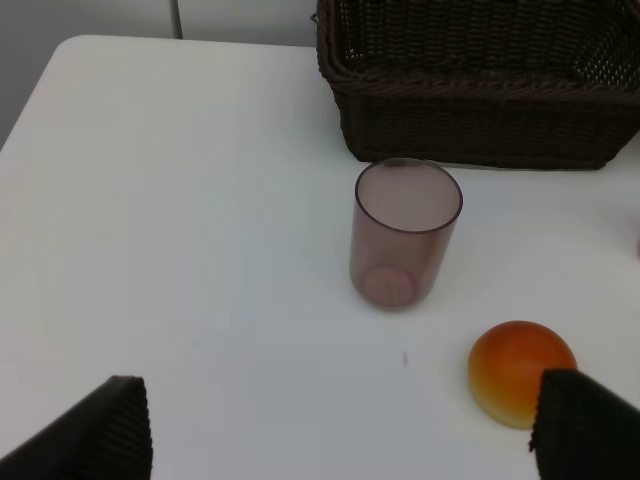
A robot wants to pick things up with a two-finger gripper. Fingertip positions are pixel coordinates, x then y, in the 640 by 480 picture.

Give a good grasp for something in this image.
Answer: [[338, 209], [467, 237]]

